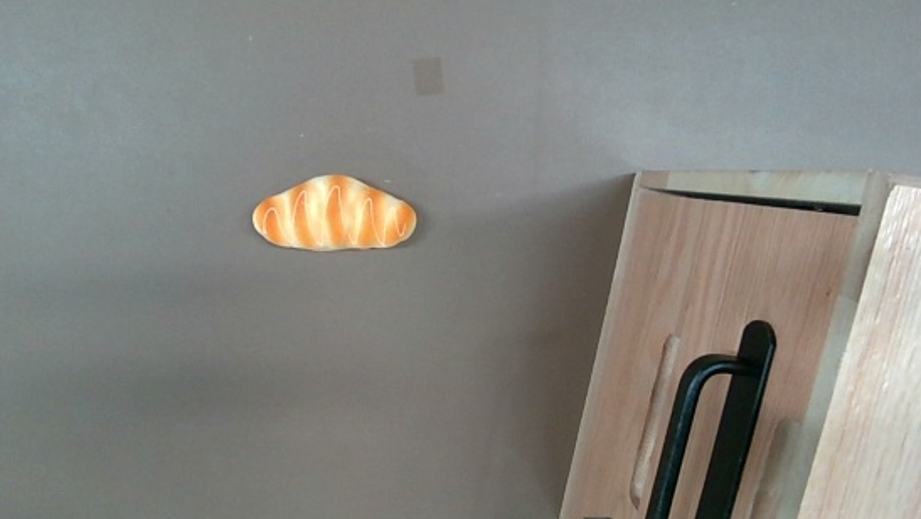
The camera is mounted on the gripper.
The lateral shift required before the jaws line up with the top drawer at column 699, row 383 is 14.7 cm to the right.
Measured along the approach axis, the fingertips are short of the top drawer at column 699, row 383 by 16.4 cm.
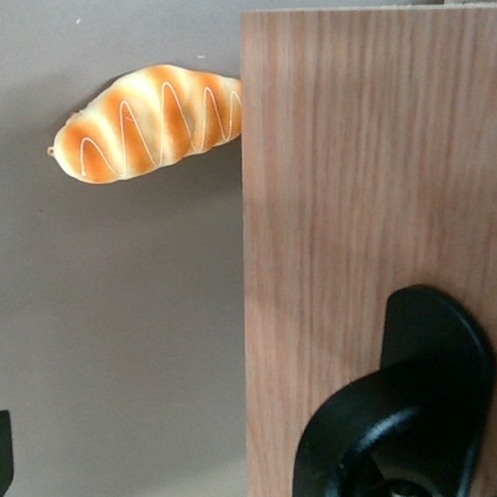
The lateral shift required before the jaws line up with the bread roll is 1.7 cm to the left.
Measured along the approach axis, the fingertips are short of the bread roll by 16.2 cm.
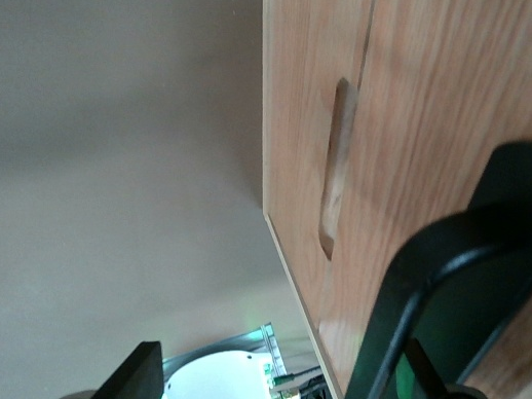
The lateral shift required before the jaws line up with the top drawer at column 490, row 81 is 6.5 cm to the right.
